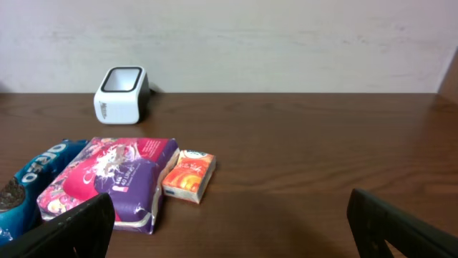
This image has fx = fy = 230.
Suppose the packet at (184, 182) is pushed on its right side, camera view. Does it slide toward the blue Oreo pack?
yes
In standard pixel coordinates, does the blue Oreo pack have a smaller x-coordinate than the packet at (184, 182)?
yes
